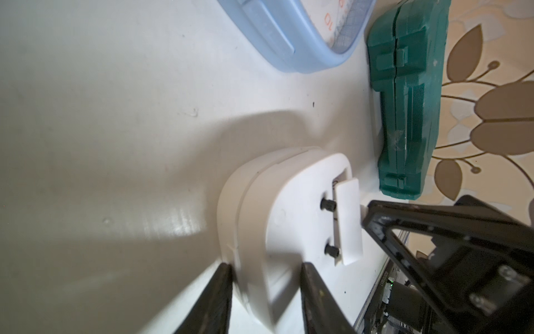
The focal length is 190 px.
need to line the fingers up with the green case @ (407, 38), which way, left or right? Right.
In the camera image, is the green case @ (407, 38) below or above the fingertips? Above.
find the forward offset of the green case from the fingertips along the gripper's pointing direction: ~16.3 cm.
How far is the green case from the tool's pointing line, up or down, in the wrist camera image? Up by 11.2 cm.
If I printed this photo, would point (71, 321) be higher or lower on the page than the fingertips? Lower.
